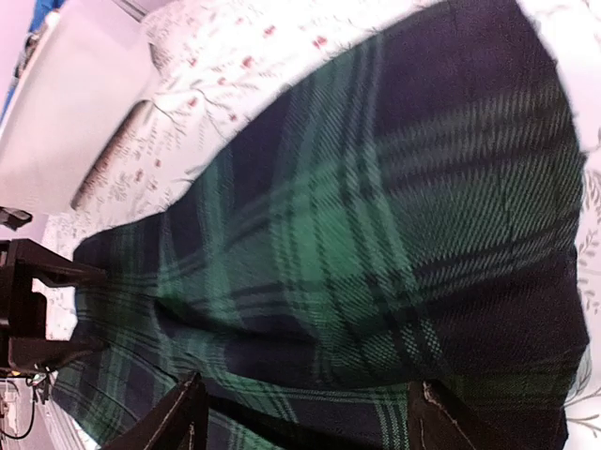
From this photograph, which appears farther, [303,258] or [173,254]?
[173,254]

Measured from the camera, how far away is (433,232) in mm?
62

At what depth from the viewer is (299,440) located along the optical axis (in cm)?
13.2

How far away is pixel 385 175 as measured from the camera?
0.225ft

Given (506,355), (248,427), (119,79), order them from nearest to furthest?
1. (506,355)
2. (248,427)
3. (119,79)

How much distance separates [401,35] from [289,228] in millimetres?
63

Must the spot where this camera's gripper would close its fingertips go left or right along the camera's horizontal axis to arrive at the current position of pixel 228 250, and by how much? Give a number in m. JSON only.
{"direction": "left", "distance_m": 0.030}

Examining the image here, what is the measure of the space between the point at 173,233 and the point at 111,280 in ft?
0.40

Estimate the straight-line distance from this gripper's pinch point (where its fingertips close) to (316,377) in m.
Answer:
0.006

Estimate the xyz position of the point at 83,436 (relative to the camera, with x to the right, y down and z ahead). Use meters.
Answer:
(-0.302, 0.294, 0.300)

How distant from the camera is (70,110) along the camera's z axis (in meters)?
0.30

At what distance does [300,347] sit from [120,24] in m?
0.47

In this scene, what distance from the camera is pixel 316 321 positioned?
83mm

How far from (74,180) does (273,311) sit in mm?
451

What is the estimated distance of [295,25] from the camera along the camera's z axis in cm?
25.5

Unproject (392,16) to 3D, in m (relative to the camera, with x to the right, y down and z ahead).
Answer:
(0.068, -0.158, 0.202)

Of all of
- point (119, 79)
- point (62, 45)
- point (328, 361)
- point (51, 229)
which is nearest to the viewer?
point (328, 361)

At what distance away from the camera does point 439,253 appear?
0.202 ft

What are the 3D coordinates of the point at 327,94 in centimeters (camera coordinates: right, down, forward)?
(0.7, -3.8, 8.9)

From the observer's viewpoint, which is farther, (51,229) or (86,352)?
(51,229)

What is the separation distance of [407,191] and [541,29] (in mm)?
191

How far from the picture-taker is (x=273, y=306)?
0.322 feet

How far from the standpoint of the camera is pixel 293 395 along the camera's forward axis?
0.444ft

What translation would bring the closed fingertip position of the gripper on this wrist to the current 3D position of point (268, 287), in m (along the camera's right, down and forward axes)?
(-0.012, -0.032, 0.004)

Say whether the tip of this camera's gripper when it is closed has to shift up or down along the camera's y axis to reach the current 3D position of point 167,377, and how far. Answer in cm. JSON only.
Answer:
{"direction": "down", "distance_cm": 5.5}

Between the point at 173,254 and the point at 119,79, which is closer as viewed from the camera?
the point at 173,254

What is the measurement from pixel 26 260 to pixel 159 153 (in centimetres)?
17.9
